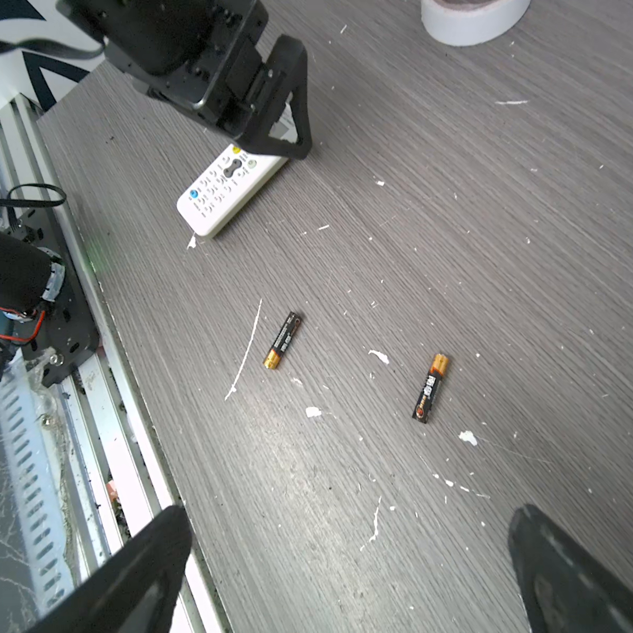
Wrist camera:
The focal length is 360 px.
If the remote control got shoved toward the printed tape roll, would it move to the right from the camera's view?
yes
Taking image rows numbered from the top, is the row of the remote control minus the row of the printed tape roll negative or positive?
positive
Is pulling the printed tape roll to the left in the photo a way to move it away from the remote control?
no
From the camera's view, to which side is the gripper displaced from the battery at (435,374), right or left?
left
